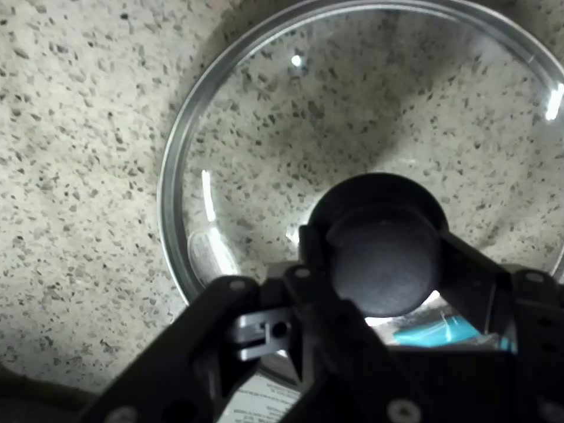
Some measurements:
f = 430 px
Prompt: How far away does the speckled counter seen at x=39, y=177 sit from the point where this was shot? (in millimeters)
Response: Approx. 204 millimetres.

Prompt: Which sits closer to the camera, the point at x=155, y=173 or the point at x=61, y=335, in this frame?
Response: The point at x=155, y=173.

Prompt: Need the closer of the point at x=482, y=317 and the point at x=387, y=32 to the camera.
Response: The point at x=482, y=317.

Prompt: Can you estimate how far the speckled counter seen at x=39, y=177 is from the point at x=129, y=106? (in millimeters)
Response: Approx. 56 millimetres.

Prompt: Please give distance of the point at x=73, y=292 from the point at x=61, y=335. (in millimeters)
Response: Approx. 31 millimetres.

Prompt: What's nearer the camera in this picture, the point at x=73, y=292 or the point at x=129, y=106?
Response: The point at x=129, y=106.

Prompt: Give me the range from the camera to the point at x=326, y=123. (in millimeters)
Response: Approx. 200 millimetres.

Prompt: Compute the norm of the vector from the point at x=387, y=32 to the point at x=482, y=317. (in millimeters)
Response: Approx. 124 millimetres.

